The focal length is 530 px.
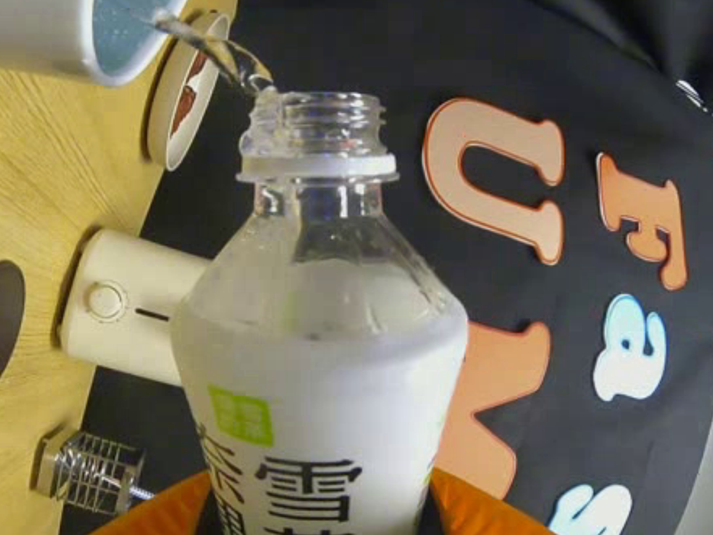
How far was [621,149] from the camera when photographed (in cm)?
105.9

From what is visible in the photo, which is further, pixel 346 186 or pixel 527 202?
pixel 527 202

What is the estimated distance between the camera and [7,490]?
341mm

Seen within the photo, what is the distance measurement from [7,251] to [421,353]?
0.307 m

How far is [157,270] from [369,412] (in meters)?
0.378

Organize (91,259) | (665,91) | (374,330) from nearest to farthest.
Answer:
(374,330)
(91,259)
(665,91)

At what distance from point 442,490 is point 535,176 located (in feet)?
2.984

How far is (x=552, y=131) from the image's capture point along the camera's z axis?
976 millimetres

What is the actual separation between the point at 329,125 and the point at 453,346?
49 mm

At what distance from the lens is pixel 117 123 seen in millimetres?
404

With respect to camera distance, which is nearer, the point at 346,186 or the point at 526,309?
the point at 346,186

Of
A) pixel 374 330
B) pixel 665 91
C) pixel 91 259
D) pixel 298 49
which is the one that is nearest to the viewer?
pixel 374 330

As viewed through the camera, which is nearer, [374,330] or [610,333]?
[374,330]

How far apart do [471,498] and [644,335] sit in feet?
3.484

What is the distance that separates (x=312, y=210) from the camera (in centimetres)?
9.3

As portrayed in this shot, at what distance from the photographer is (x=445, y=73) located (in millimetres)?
902

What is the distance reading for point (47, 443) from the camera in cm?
41.6

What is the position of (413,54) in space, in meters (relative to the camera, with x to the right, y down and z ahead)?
(0.107, -0.440, 0.884)

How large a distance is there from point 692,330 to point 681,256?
0.208m

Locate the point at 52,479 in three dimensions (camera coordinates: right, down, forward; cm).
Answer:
(-28.1, 23.3, 40.2)

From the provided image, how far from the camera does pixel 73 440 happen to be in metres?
0.438

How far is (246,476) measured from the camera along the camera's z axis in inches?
3.68

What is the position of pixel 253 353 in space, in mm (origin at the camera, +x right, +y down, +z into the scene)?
(-16, 16, 82)
